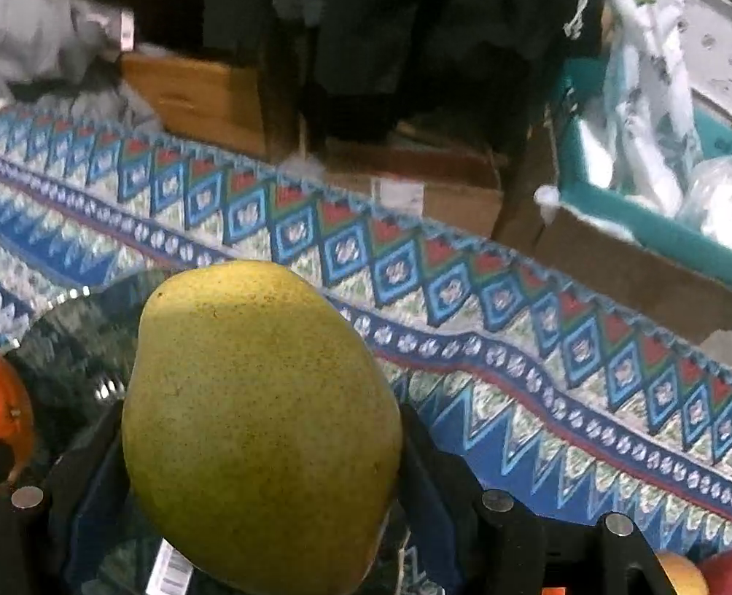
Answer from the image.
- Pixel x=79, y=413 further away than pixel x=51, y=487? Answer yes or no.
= yes
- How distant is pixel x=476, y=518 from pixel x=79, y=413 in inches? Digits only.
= 9.6
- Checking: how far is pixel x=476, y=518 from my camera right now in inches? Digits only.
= 2.9
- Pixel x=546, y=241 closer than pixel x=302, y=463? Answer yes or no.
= no
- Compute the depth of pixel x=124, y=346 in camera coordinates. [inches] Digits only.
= 9.8
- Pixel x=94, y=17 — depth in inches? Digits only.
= 23.3
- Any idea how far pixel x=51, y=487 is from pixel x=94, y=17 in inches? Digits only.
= 34.2
